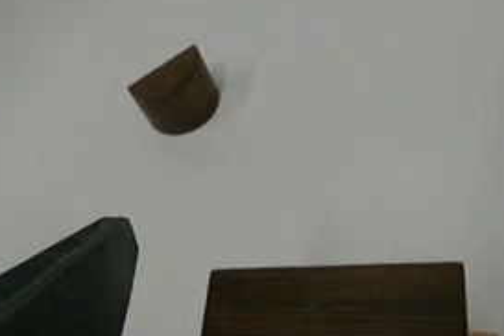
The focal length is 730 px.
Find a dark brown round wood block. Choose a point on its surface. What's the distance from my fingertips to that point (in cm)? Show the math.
Where the fingertips would meet: pixel (324, 251), depth ≈ 14.9 cm
Dark brown round wood block: pixel (180, 95), depth ≈ 31.1 cm
Forward = object depth - fingertip depth = 31.1 - 14.9 = 16.2 cm
Right of the fingertips ≈ -6.5 cm
Down from the fingertips ≈ -4.3 cm
Total distance = sqrt(forward^2 + right^2 + down^2) = sqrt(16.2^2 + (-6.5)^2 + (-4.3)^2) = 18.0 cm
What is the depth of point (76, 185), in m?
0.324
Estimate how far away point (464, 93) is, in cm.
31.5
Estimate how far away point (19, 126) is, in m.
0.351
